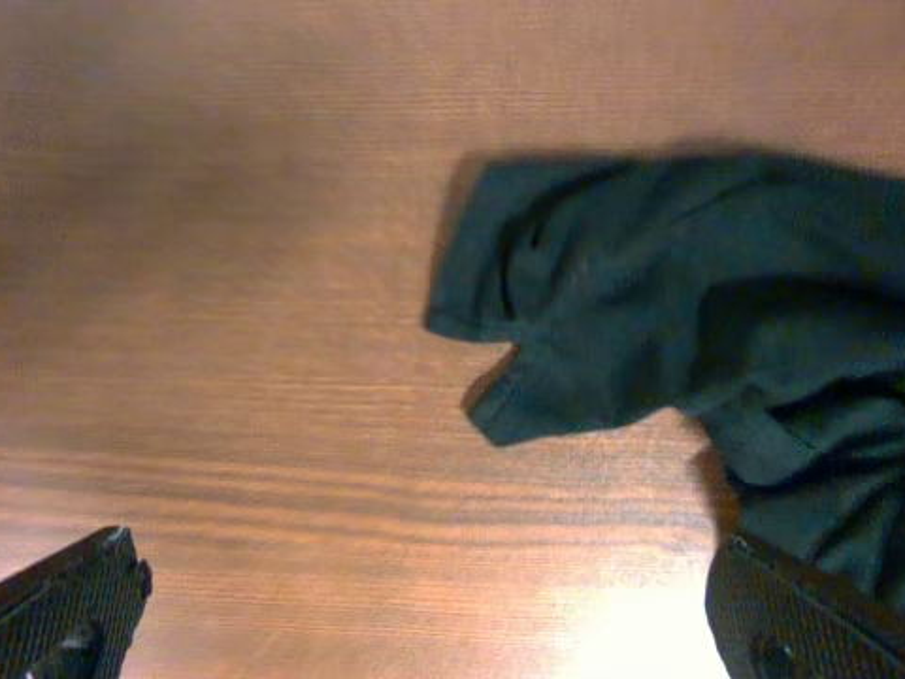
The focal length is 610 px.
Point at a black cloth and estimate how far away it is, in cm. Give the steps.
Position in the image: (789, 295)
Edge pixels: (730, 480), (861, 175)
Apparent size = sqrt((861 - 730)**2 + (480 - 175)**2) = 332 px
Actual size ~ 14.3 cm
Distance = focal length * actual size / apparent size = 610 * 14.3 / 332 = 26.3 cm
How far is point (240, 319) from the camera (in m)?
0.29
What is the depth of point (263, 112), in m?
0.30
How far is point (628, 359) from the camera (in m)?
0.27
